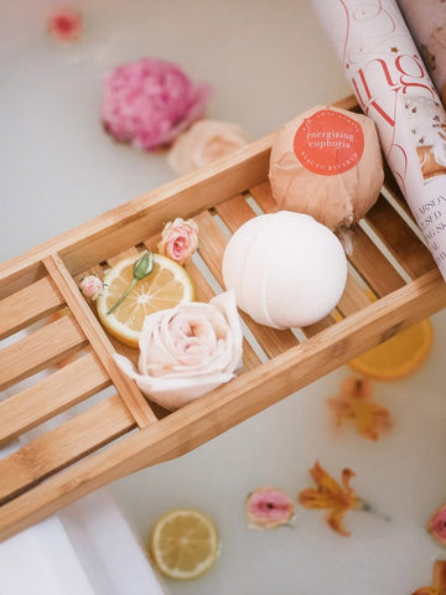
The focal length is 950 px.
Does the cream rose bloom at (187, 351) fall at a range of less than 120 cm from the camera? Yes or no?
yes
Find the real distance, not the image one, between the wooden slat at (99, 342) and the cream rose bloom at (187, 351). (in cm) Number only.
6
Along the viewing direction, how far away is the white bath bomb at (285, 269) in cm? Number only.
54
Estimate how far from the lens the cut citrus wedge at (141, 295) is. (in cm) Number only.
57
